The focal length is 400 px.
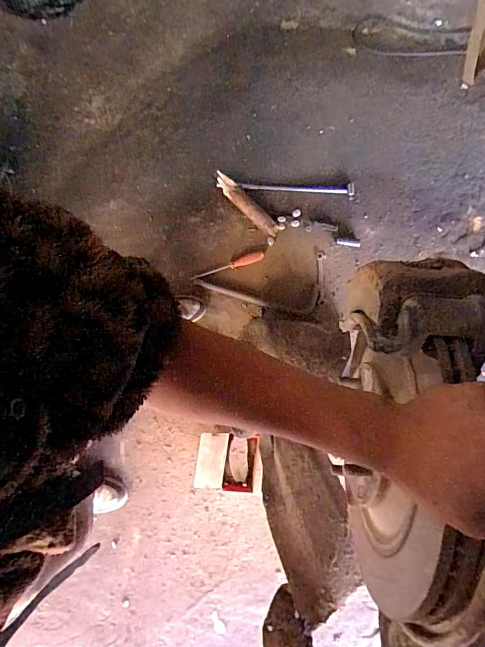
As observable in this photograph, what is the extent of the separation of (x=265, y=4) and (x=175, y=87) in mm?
513

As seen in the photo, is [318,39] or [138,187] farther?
[318,39]

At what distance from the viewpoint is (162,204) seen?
1.496 meters

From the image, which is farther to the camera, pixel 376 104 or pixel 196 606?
pixel 376 104

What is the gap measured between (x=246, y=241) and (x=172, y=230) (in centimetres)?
28.6

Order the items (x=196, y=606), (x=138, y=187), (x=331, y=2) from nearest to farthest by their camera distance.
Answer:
1. (x=196, y=606)
2. (x=138, y=187)
3. (x=331, y=2)

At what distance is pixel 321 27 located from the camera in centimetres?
172.8

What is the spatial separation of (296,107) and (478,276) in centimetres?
139.6

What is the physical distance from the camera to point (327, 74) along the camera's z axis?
1518mm

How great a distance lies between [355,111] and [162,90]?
31.44 inches

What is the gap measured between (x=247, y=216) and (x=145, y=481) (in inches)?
38.31

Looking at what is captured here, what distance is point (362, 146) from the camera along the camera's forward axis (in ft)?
4.995

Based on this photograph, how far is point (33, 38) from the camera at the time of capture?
1.489 meters

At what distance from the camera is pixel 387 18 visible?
67.88 inches

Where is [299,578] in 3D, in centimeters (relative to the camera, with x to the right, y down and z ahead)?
(13.5, 60.4, 100.3)

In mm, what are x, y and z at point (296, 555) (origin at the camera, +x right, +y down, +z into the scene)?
(134, 563, 1025)

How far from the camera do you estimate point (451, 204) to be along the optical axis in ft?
4.833

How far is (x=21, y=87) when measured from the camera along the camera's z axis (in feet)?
5.184

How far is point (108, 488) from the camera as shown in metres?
1.307

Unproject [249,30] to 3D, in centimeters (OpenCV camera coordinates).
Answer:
(3.0, -133.6, 174.5)

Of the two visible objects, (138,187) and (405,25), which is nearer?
(138,187)

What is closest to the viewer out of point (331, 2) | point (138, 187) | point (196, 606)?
point (196, 606)

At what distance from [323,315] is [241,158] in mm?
700
